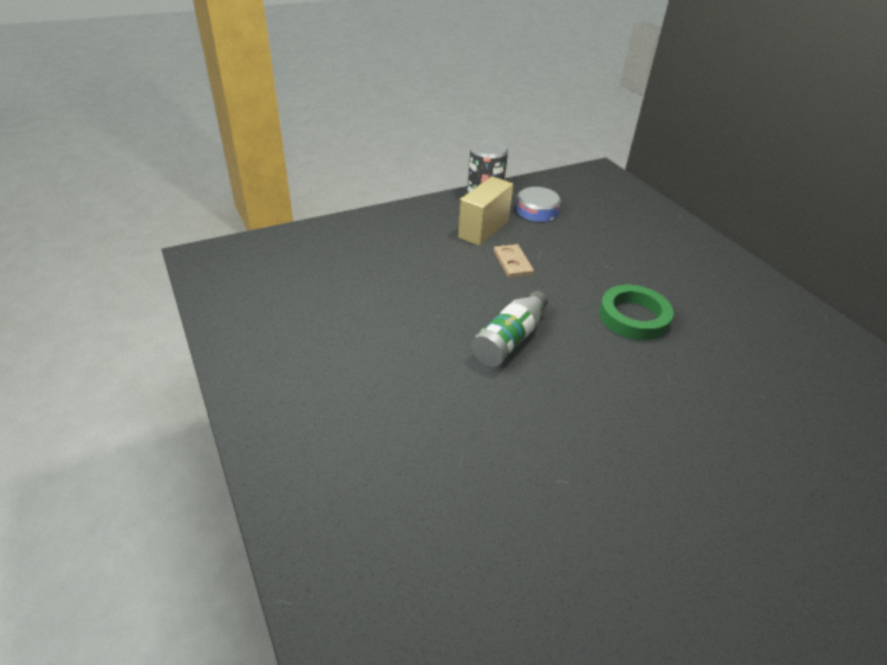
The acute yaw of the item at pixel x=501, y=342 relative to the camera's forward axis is 34 deg.
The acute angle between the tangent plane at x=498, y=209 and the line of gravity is 0 deg.
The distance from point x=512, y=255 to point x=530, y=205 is 14.7 cm.
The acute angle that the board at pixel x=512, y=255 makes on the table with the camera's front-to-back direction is 17 deg.
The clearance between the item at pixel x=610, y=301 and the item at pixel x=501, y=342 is 8.8 cm.
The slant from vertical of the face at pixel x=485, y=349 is 0 deg.
